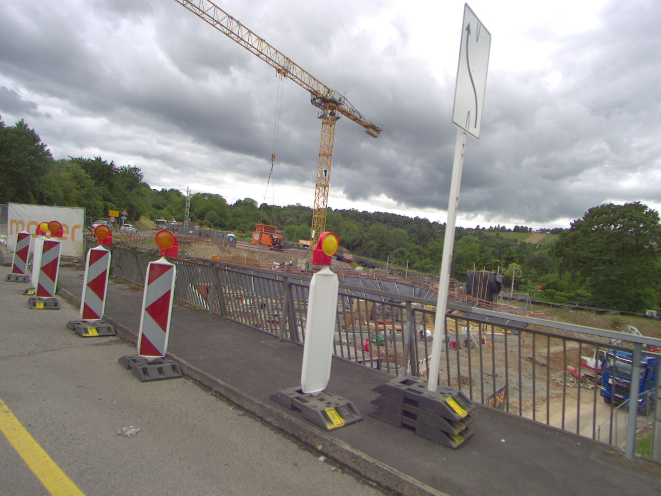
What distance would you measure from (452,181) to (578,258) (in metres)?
88.4

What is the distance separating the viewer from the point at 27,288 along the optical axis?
8.86m

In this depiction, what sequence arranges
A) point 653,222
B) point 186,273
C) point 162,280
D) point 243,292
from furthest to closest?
1. point 653,222
2. point 186,273
3. point 243,292
4. point 162,280

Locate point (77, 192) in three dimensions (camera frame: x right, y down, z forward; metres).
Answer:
(-36.27, -7.59, 60.42)

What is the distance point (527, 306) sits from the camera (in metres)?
58.7

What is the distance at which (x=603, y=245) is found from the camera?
228 ft

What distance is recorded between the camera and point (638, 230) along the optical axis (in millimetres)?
66749

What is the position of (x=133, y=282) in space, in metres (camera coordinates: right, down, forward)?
(-5.19, 0.90, 10.98)

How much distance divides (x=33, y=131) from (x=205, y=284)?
5207 cm

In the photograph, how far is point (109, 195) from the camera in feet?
259

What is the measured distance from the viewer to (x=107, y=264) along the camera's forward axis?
6.30 meters

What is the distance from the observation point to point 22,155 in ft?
150

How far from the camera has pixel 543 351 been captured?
145ft

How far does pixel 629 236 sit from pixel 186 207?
249 feet

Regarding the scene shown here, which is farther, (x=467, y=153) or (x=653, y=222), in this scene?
(x=653, y=222)

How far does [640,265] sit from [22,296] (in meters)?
83.6

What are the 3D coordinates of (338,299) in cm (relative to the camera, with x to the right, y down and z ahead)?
(8, 45, 374)

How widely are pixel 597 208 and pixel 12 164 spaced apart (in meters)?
91.4

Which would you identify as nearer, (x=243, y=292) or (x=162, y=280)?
(x=162, y=280)

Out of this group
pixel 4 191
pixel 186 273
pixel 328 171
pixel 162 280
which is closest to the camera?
pixel 162 280

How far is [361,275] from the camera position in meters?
69.5

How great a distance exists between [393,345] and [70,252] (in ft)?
88.0

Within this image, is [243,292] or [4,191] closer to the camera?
[243,292]
